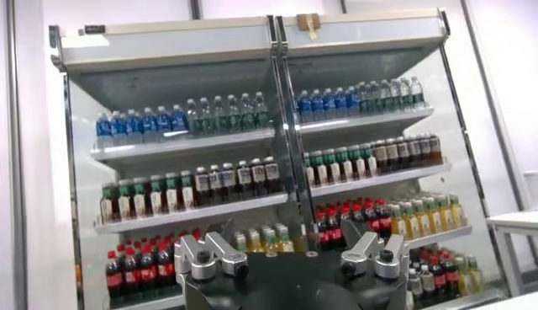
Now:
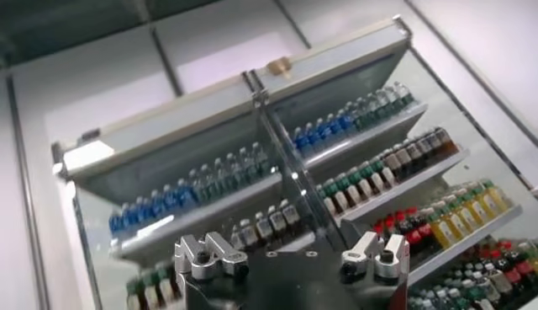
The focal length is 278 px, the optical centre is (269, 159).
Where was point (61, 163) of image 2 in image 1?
[57, 50]
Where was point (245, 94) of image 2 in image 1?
[264, 40]
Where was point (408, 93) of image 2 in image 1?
[421, 93]
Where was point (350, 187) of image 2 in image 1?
[334, 164]
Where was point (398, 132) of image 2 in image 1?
[396, 126]
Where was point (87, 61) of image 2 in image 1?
out of view
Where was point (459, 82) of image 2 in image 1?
[471, 96]
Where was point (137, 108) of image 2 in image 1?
[148, 11]
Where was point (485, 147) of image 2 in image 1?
[466, 167]
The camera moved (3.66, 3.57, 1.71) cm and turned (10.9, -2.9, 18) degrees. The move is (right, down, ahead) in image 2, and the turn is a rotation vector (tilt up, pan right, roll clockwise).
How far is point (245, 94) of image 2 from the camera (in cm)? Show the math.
Match in image 1: (264, 40)
Lens distortion: small
Without the rotation = (264, 40) rotated by (-10.9, 2.9, -18) degrees = (251, 103)
Disparity in y = 103 - 94 = 9 px, too small to triangulate
Estimated depth ≈ 149.5 cm
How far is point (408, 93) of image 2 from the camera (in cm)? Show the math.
Match in image 1: (421, 93)
Lens distortion: small
Without the rotation = (421, 93) rotated by (-10.9, 2.9, -18) degrees = (413, 100)
Disparity in y = 100 - 93 = 7 px, too small to triangulate
Estimated depth ≈ 168.2 cm
